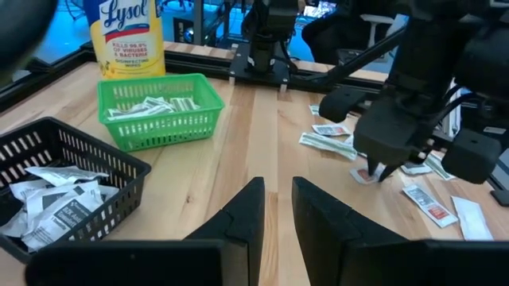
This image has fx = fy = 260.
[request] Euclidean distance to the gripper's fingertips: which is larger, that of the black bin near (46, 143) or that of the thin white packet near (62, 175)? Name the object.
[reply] the black bin
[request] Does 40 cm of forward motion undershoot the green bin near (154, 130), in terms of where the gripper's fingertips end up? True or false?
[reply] false
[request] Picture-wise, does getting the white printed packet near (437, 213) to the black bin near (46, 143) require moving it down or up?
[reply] up
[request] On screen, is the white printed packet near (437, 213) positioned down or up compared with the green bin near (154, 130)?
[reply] down
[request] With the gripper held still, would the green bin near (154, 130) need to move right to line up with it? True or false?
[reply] true
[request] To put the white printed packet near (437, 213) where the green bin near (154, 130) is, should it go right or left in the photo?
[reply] left
